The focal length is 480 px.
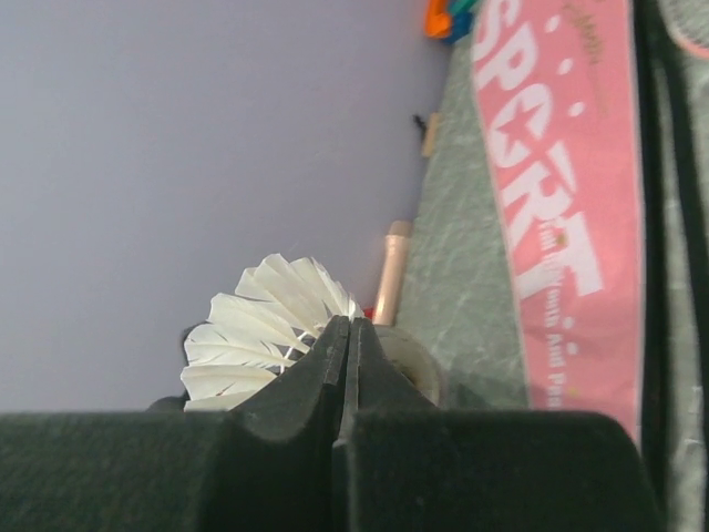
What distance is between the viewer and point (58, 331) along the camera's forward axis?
0.678 meters

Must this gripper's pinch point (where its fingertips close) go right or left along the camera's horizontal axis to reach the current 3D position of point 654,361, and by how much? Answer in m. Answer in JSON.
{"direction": "right", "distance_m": 0.234}

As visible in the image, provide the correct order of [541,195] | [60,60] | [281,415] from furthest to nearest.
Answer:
[60,60] → [541,195] → [281,415]

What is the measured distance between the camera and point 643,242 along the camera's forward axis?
1.277 ft

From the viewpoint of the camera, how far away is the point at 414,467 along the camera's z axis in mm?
31

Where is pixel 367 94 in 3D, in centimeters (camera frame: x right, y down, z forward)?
(2.2, -28.5, 79.7)

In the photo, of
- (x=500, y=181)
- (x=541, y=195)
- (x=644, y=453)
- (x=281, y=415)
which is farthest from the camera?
(x=500, y=181)

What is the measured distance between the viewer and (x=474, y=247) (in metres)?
0.633

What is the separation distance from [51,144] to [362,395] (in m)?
0.719

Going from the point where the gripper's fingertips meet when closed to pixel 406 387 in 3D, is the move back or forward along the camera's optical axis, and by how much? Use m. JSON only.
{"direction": "back", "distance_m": 0.061}

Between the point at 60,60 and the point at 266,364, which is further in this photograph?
the point at 60,60

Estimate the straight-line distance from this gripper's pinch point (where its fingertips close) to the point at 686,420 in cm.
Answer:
32.7

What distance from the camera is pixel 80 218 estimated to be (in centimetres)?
67.1

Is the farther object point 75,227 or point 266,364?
point 75,227

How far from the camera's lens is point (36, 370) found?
0.674 metres

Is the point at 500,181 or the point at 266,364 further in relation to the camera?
the point at 500,181

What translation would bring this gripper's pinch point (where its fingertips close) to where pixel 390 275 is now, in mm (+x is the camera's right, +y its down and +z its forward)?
(62, -2, 658)

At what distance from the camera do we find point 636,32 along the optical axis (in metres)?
0.429

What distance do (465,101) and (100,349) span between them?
0.651m

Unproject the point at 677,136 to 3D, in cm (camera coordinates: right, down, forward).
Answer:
(27.0, -10.8, 38.9)

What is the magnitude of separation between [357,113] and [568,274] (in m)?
0.472

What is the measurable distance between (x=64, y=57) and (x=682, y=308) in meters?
0.761

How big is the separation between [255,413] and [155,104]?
0.714 meters

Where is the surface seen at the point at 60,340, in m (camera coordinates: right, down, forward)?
(-0.410, 0.104, 0.680)

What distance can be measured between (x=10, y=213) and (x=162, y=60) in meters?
0.289

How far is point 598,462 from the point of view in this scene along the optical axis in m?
0.030

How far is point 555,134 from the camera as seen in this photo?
50.4 cm
